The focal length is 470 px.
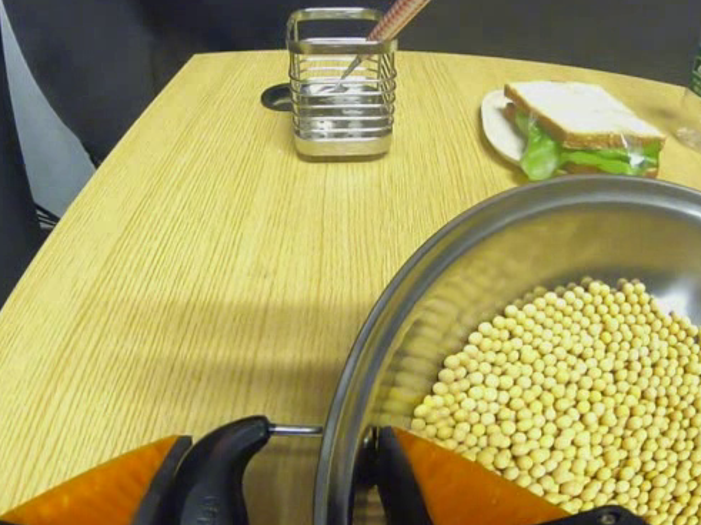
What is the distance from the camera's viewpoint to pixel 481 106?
37.0 centimetres

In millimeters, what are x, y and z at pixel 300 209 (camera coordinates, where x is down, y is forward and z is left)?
(-38, 283, 31)

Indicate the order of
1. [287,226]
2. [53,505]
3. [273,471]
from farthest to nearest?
[287,226], [273,471], [53,505]

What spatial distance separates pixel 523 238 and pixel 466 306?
0.132ft

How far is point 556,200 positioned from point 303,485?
0.562ft

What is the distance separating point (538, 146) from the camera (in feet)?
0.975

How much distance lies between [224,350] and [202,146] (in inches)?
7.89

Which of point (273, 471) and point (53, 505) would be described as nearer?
point (53, 505)

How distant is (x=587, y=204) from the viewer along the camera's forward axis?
187 mm

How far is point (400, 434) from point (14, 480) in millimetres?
175

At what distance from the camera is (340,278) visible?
0.246 metres

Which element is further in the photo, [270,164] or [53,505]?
[270,164]

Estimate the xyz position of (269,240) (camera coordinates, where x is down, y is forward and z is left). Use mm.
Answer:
(-14, 263, 47)

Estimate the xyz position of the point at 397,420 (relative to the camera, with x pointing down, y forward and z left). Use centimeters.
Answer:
(6.8, 16.4, -2.0)

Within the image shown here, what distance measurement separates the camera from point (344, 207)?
0.285m

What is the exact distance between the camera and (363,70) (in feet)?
0.938

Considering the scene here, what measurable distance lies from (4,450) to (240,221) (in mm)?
202

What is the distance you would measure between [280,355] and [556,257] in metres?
0.141

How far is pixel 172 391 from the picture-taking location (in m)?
0.193

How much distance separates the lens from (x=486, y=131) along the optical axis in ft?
1.106

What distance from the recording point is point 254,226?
270mm

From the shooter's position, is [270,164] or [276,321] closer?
[276,321]

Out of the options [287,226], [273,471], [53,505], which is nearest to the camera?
[53,505]
